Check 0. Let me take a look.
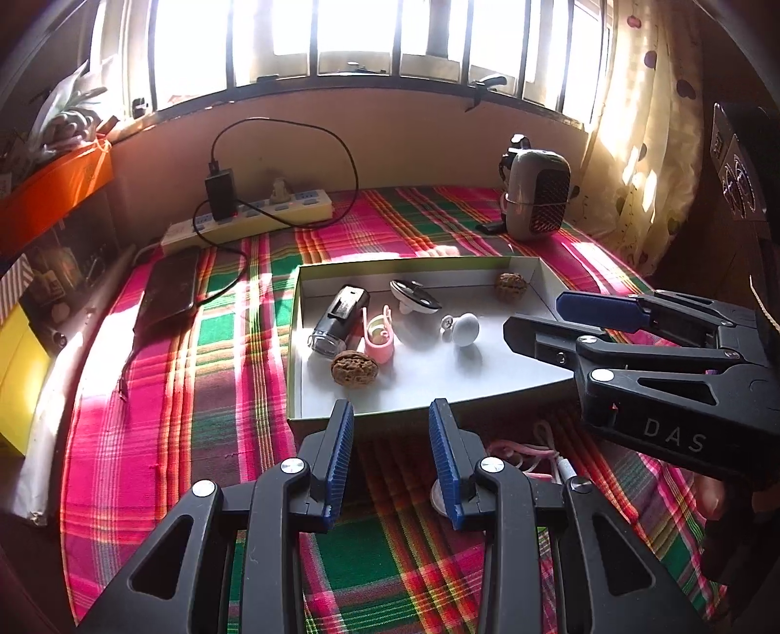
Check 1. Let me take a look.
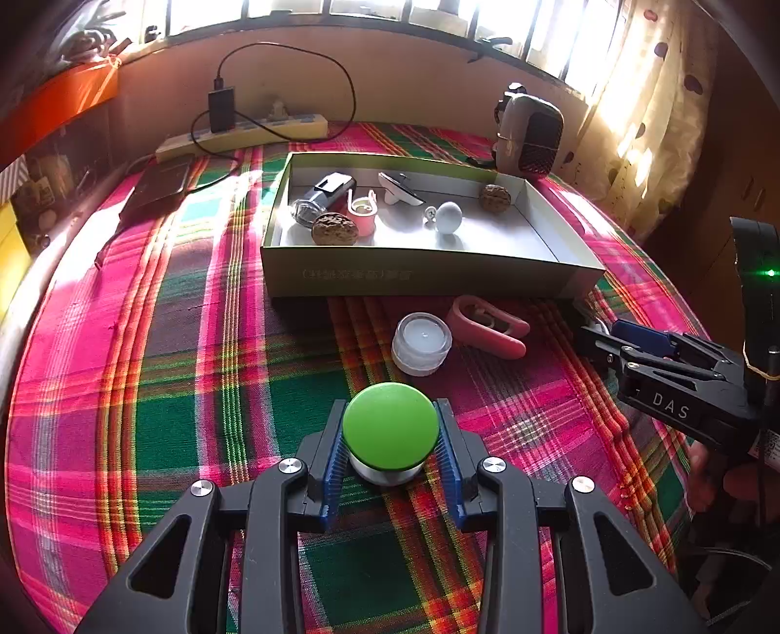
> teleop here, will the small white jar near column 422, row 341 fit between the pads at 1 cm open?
Nope
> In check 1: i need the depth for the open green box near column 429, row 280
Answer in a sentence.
It's roughly 17.2 cm from the lens.
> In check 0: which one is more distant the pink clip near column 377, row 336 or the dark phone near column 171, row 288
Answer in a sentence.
The dark phone is farther.
